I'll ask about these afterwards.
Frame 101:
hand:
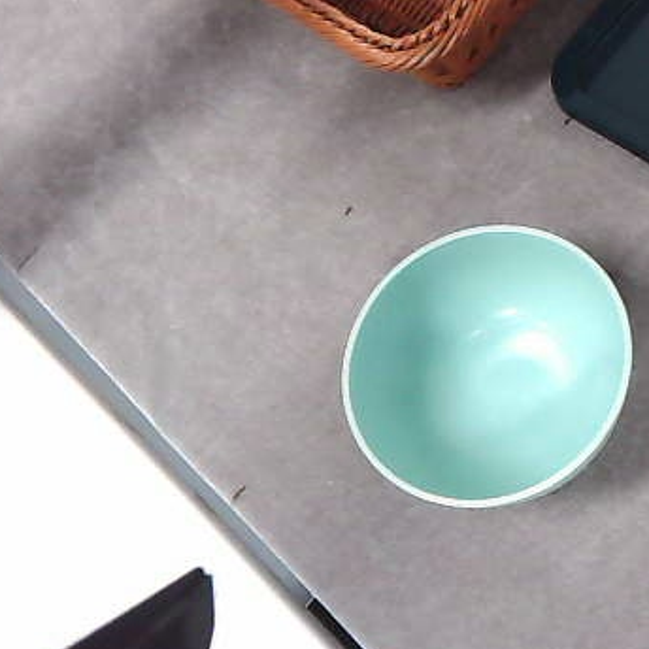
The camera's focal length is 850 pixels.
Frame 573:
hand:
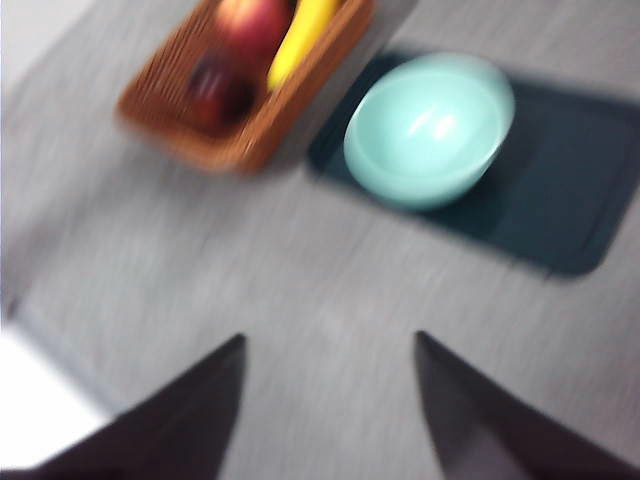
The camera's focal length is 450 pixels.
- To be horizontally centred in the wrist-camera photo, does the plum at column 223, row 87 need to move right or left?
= right
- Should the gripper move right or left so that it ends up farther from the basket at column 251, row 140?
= right
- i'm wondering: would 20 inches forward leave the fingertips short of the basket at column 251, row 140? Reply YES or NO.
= NO.
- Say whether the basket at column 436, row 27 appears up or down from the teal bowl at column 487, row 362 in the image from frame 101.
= up
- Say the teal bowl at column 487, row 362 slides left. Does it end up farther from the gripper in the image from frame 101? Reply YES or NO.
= NO.
